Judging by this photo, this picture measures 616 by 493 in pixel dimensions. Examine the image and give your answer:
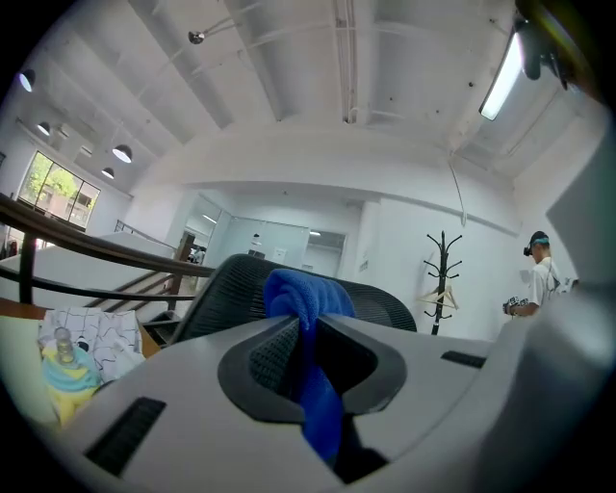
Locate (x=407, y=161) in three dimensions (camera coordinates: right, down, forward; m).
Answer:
(1.239, -1.017, 1.434)

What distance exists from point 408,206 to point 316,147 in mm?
1351

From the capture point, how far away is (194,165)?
2240mm

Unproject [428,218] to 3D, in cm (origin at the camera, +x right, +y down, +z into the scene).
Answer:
(129.1, -27.6, 126.4)

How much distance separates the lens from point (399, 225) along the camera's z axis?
1318mm

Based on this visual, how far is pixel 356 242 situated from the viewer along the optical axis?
126.22 inches

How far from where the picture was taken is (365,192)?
1.452 m

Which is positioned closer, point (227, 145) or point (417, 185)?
point (417, 185)

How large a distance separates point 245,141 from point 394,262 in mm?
2796

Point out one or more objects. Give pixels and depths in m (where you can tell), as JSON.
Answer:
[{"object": "person", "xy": [540, 280]}, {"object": "cloth", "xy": [311, 308], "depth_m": 0.100}]

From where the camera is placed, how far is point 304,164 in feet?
5.487

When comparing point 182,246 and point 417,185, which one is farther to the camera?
point 182,246

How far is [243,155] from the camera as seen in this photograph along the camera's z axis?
6.440 ft

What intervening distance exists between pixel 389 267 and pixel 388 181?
92.7 cm

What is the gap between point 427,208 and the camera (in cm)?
128.8

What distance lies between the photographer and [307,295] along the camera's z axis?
0.103m

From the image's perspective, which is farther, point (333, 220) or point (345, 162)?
point (333, 220)

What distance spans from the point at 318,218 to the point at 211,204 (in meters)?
2.777
